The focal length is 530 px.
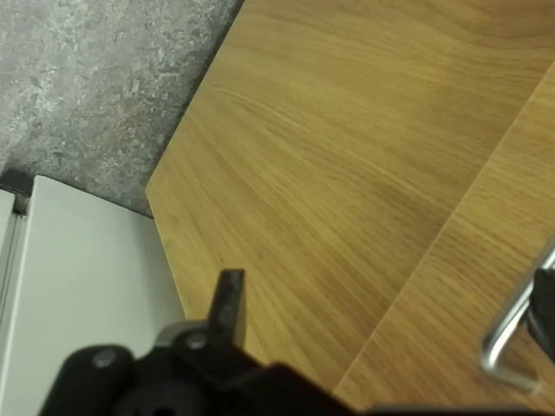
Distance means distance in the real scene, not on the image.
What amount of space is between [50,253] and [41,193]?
17.8 centimetres

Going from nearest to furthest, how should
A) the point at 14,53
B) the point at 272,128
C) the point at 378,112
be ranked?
the point at 378,112
the point at 272,128
the point at 14,53

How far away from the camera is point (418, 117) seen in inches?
12.52

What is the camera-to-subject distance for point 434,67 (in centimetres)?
32.3

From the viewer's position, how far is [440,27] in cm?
33.3

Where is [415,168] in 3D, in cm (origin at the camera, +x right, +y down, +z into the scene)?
(7.9, -2.2, 30.1)

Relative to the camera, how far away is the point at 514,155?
0.223 meters

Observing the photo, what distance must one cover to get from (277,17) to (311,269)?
0.358 m

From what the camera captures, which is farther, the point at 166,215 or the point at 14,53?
the point at 14,53

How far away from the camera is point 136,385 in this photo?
0.352 ft

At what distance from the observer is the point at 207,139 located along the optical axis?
2.078 ft

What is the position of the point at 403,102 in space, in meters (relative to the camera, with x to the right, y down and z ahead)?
(0.080, -0.067, 0.335)

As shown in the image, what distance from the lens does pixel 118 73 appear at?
837 millimetres

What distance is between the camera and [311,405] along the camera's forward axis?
87 mm

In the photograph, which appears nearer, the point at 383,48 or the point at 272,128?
the point at 383,48

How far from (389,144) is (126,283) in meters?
0.443

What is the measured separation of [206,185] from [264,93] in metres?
0.118

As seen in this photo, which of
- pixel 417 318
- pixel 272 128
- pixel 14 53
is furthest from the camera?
pixel 14 53

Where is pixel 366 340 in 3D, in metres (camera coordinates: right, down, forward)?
(0.047, 0.071, 0.281)

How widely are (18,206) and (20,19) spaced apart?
0.885ft

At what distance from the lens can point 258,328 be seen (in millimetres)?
377

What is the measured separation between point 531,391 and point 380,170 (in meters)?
0.174

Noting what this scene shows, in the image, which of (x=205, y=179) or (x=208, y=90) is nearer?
(x=205, y=179)
